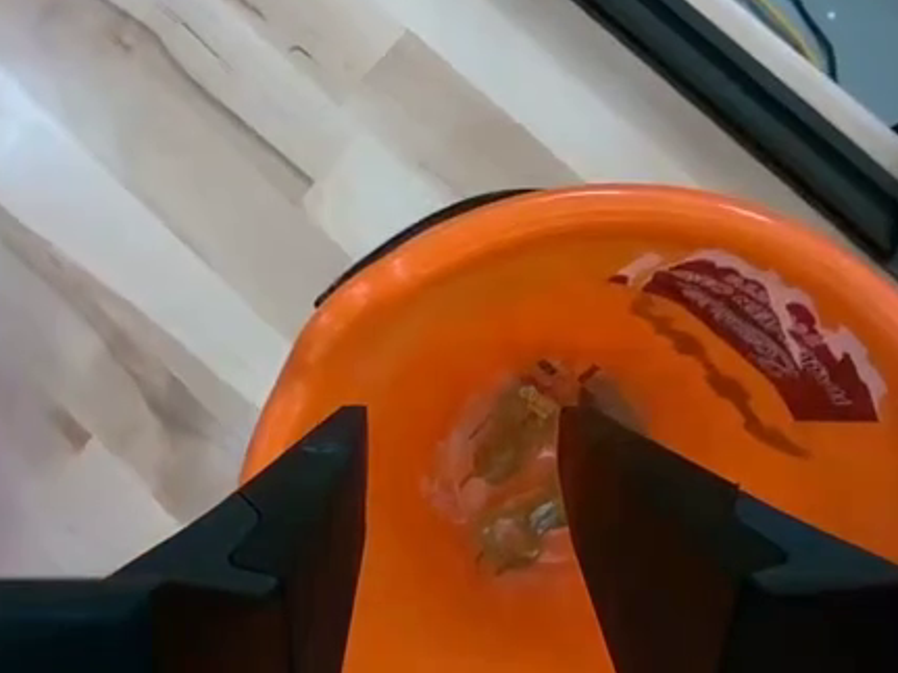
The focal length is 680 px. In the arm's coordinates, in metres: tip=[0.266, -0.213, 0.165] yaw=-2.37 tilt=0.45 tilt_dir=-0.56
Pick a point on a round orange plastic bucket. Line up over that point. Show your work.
Round orange plastic bucket: at (778, 365)
Going straight down, the gripper lands at: (490, 405)
Error right in the picture ≈ 0.078 m
Error up in the picture ≈ 0.013 m
Picture right, in the arm's axes = (cos(yaw), sin(yaw)) = (cos(-2.37), sin(-2.37)) = (-0.717, -0.697)
Picture up, in the arm's axes = (-sin(yaw), cos(yaw)) = (0.697, -0.717)
Move = error right × picture right + error up × picture up = 0.078 × (-0.717, -0.697) + 0.013 × (0.697, -0.717) = (-0.047, -0.064) m
Goal = tip + move = (0.266, -0.213) + (-0.047, -0.064) = (0.219, -0.277) m
Length of the move = √((-0.047)² + (-0.064)²) = 0.079 m
Lined up before moving (within 0.02 m)? 0.079 ≥ 0.02, so no
